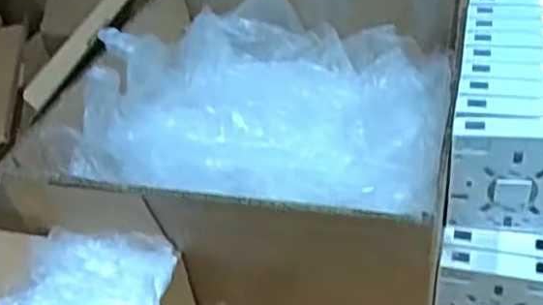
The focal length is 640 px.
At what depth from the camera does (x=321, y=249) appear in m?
0.440

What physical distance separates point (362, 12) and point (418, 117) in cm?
13.9

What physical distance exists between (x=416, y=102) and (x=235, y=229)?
246mm

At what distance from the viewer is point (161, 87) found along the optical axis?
1.918 feet

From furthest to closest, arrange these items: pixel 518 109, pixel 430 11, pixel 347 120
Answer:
pixel 430 11 → pixel 347 120 → pixel 518 109

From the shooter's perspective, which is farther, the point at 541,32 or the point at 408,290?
the point at 541,32

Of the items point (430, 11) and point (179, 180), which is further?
point (430, 11)

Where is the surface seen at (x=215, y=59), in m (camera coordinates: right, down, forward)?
(-0.051, -0.086, 0.616)

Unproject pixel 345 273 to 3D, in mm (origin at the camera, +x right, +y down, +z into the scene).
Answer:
(52, 86, 449)

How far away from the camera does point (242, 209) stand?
0.432m

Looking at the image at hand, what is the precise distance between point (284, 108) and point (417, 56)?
151 millimetres

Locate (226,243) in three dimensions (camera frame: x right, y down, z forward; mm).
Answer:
(-32, 64, 456)

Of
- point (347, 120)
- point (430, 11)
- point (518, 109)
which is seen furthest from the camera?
point (430, 11)

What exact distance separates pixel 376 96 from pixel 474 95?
0.606 feet

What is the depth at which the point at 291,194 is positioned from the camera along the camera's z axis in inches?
16.81

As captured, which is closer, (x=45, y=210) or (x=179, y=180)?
(x=179, y=180)

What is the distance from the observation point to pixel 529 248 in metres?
0.441

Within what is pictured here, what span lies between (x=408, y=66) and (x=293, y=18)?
13.0 centimetres

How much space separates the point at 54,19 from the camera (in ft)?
2.427

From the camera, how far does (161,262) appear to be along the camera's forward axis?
1.469ft

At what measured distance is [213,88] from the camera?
585 mm

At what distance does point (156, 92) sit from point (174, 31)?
0.104 meters

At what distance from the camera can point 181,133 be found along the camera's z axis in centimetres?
51.4
